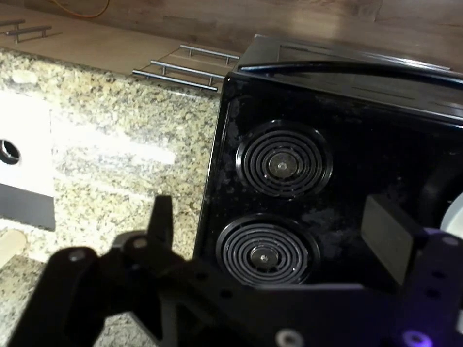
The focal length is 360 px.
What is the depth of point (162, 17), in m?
1.600
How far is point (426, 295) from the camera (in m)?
0.086
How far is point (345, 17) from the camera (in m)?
1.473
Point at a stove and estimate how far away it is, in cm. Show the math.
Location: (349, 124)
Edges: (212, 152), (457, 195)
Size in pixels = √((457 - 212)² + (195 - 152)²) = 249 px
True size ≈ 47.5 cm
Distance = focal length · true size / size in pixels = 360 · 47.5 / 249 = 68.7 cm
